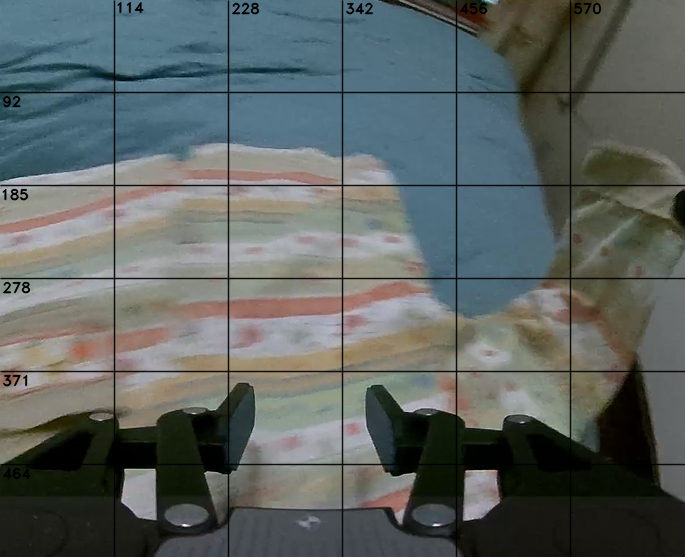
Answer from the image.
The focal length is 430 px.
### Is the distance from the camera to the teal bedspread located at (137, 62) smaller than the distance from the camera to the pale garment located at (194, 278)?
No

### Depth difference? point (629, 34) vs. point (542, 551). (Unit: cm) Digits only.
101.5

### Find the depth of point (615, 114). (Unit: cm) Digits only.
113.0

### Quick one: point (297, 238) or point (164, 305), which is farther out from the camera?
point (297, 238)

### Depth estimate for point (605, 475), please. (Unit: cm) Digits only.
6.4

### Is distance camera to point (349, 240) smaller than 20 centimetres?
No

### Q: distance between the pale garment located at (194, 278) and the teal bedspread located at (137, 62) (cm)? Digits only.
40.3

